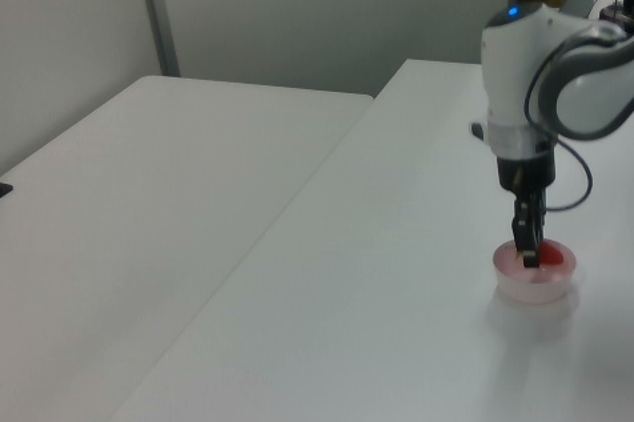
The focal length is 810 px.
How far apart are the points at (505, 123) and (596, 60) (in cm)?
16.5
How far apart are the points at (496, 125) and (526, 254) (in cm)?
19.7
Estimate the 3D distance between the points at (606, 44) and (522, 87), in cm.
10.9
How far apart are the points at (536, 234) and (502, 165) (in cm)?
11.1
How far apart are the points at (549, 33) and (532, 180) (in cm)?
18.8
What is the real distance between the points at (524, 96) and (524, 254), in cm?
23.6
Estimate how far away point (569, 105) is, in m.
0.88
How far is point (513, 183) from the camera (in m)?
1.06
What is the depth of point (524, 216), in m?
1.07
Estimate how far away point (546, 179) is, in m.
1.06
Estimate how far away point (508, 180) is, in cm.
106.6
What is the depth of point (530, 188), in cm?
105.8
